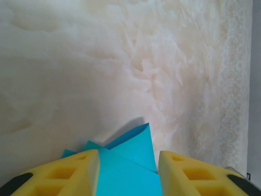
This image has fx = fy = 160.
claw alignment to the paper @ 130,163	Right: 1 mm; down: 22 mm
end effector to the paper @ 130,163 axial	15 mm
